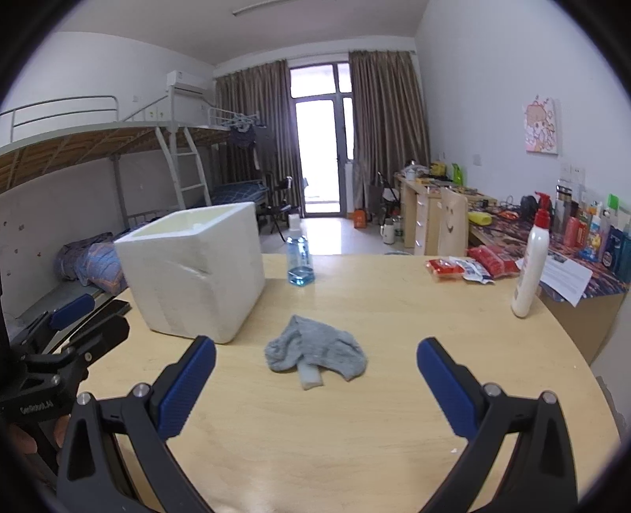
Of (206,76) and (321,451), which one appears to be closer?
(321,451)

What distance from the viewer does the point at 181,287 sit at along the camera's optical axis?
0.885ft

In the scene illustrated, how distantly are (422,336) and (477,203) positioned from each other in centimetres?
104.6

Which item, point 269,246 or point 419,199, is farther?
point 269,246

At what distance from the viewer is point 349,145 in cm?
332.0

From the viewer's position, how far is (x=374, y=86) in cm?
266.4

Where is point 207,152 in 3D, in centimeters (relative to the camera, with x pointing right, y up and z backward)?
(-177.2, 189.8, -333.2)

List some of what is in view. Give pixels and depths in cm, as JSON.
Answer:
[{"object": "grey sock", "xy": [316, 351], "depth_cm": 25.9}, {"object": "wooden bench", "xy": [354, 426], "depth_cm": 18.9}]

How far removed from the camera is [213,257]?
26.6cm

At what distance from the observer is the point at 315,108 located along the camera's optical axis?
3.178 metres

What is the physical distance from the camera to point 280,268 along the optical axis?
0.516 meters

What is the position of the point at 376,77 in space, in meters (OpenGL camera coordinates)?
(0.868, 2.769, -2.600)

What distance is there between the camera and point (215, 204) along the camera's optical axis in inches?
117.75

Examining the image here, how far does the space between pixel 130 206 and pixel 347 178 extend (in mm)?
3049

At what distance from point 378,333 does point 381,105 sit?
359.2cm

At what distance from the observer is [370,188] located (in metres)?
3.168

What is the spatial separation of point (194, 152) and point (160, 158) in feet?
4.034

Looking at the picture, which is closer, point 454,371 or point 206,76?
point 454,371
